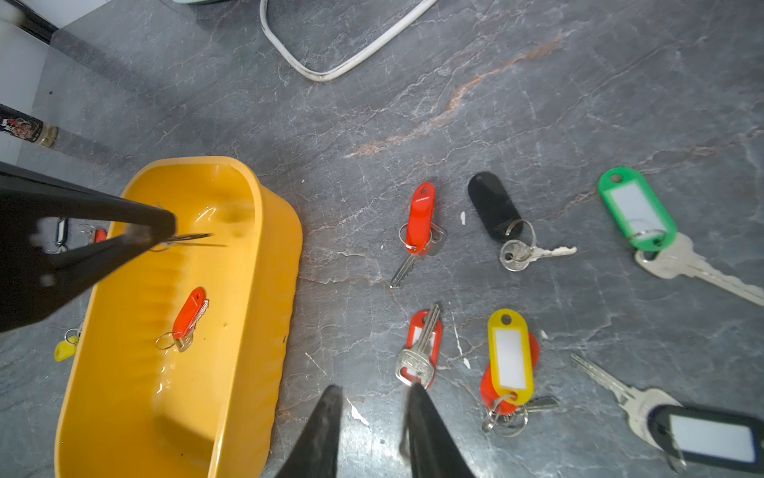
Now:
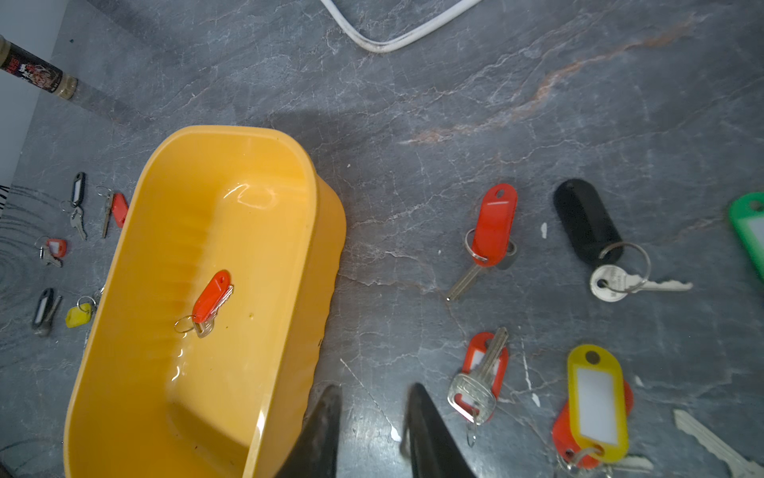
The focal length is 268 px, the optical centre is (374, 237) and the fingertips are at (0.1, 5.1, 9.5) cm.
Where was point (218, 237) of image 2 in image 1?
[192, 258]
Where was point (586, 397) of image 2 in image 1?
[503, 353]
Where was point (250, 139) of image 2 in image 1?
[207, 166]
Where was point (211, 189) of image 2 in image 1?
[182, 214]
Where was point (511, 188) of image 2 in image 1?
[431, 185]
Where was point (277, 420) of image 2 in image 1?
[242, 410]
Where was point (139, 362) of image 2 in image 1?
[123, 380]
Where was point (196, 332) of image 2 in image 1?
[177, 347]
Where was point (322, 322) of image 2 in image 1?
[286, 321]
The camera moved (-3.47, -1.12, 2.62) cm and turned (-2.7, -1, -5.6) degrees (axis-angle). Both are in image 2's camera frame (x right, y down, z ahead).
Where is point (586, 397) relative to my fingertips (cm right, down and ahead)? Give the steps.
Match in image 1: (503, 353)
Lens distortion: small
Corrected for the turn = (503, 353) rotated by (2.7, 1, 5.6) degrees = (495, 351)
Disparity in x = 495 - 586 = -91 px
Pixels from centre = 495 - 374 = 121 px
Depth = (focal length × move right - pixels from centre × move ahead) / disparity = (268 × (-3.47) - 121 × 2.62) / (-91) = (-929.96 - 317.02) / (-91) = -1246.98 / (-91) = 13.7 cm
Right of the camera ≈ 10.9 cm
Down from the camera ≈ 7.6 cm
From the fingertips = (right, down, depth) - fingertips = (10.9, 7.6, 13.7) - (0.1, 5.1, 9.5) = (10.8, 2.5, 4.2) cm
Between the fingers? no
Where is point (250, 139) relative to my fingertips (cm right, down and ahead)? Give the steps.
Match in image 1: (207, 166)
Lens distortion: small
Corrected for the turn = (207, 166) rotated by (2.7, 1, 5.6) degrees = (219, 137)
Disparity in x = 219 - 250 = -31 px
Pixels from centre = 219 - 374 = -155 px
Depth = (focal length × move right - pixels from centre × move ahead) / disparity = (268 × (-3.47) - (-155) × 2.62) / (-31) = (-929.96 - (-406.1)) / (-31) = -523.86 / (-31) = 16.9 cm
Right of the camera ≈ -7.8 cm
Down from the camera ≈ -5.8 cm
From the fingertips = (right, down, depth) - fingertips = (-7.8, -5.8, 16.9) - (0.1, 5.1, 9.5) = (-7.9, -10.9, 7.4) cm
Between the fingers? no
